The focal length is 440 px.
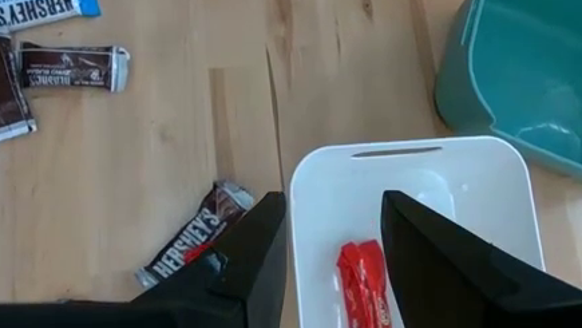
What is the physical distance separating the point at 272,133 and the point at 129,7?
0.456ft

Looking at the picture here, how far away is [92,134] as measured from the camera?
0.977 ft

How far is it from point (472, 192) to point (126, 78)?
252 mm

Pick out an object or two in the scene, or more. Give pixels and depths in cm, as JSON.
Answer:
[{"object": "dark brown bar", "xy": [193, 238], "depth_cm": 28.7}]

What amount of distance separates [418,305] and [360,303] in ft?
0.69

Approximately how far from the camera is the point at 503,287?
0.06m

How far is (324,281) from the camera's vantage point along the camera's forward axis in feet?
0.97

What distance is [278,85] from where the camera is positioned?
318mm

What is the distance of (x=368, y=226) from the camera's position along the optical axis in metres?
0.31

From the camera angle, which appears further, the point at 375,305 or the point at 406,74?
the point at 406,74

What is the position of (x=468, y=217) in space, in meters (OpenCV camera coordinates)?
(0.125, 0.037, 0.303)

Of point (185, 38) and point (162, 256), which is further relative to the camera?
point (185, 38)

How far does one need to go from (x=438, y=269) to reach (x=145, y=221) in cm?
25.2

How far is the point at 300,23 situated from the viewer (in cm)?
32.7

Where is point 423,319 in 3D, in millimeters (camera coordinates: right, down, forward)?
(25, 29, 82)

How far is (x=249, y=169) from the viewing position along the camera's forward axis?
307 millimetres

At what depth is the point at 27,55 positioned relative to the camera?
0.29 meters
